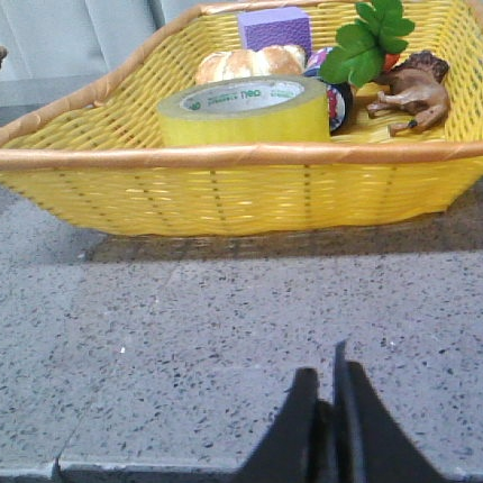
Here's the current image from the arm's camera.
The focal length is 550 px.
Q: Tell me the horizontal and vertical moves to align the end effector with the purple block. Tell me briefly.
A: 4.0 cm left and 9.0 cm up.
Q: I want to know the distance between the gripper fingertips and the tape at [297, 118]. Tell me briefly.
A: Estimated at 24.5 cm.
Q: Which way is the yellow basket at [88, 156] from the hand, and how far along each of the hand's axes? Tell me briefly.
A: About 11.7 cm left, 2.1 cm up and 17.2 cm forward.
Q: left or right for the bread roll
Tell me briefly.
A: Easy: left.
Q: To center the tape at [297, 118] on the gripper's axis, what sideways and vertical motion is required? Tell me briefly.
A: Go 1.9 cm left and 3.2 cm up.
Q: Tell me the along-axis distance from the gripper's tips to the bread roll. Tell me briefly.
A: About 39.1 cm along the axis.
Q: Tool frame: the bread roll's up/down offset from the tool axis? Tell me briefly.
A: Shift 6.3 cm up to line up.
